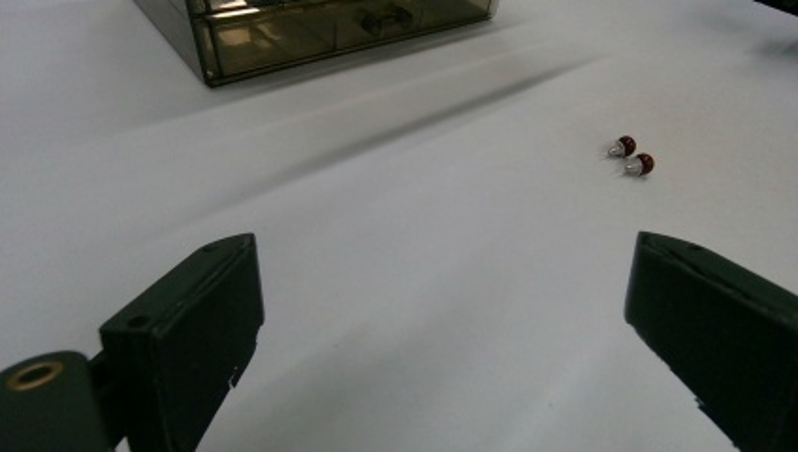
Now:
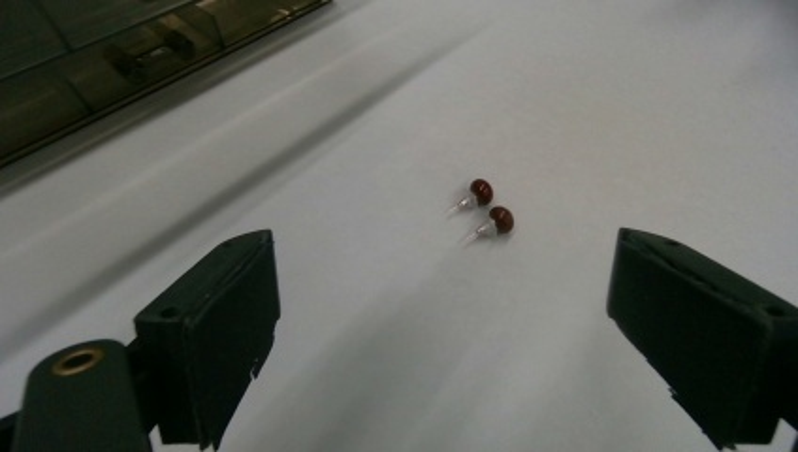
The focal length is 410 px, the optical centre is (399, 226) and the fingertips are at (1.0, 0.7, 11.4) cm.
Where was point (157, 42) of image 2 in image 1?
[389, 12]
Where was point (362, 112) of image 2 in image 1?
[521, 90]
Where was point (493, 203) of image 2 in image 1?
[636, 153]
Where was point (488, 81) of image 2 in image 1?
[619, 86]
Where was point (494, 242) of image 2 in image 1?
[637, 177]
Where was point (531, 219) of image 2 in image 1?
[667, 166]
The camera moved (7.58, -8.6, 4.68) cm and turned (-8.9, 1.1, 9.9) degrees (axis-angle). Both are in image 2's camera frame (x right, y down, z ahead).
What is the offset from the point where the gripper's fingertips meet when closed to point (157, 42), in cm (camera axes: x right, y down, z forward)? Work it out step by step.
Match in image 1: (389, 12)
Lens distortion: small
Without the rotation = (389, 12) rotated by (8.9, -1.1, -9.9) degrees = (333, -71)
Parallax in x = 333 − 157 = 176 px
Pixels from centre = 333 − 399 = -66 px
Depth = (focal length × move right − pixels from centre × move ahead) ÷ parallax = (410 × 7.58 − (-66) × 4.68) ÷ 176 = (3107.8 − (-308.88)) ÷ 176 = 3416.68 ÷ 176 = 19.4 cm
Right of the camera ≈ -11.6 cm
Down from the camera ≈ -8.8 cm
From the fingertips = (right, down, depth) − fingertips = (-11.6, -8.8, 19.4) − (1.0, 0.7, 11.4) = (-12.6, -9.5, 8.0) cm
Would closing now pinch that exact spot? no
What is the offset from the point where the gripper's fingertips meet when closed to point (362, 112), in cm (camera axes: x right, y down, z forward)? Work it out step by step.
Match in image 1: (521, 90)
Lens distortion: small
Without the rotation = (521, 90) rotated by (8.9, -1.1, -9.9) degrees = (488, -4)
Parallax in x = 488 − 362 = 126 px
Pixels from centre = 488 − 399 = 89 px
Depth = (focal length × move right − pixels from centre × move ahead) ÷ parallax = (410 × 7.58 − 89 × 4.68) ÷ 126 = (3107.8 − 416.52) ÷ 126 = 2691.28 ÷ 126 = 21.4 cm
Right of the camera = (x − centre x) × depth ÷ focal length = (362 − 399) × 21.4 ÷ 410 = -1.9 cm
Down from the camera = (y − centre y) × depth ÷ focal length = (112 − 226) × 21.4 ÷ 410 = -6.0 cm
From the fingertips = (right, down, depth) − fingertips = (-1.9, -6.0, 21.4) − (1.0, 0.7, 11.4) = (-2.9, -6.7, 10.0) cm
Would closing now pinch that exact spot? no
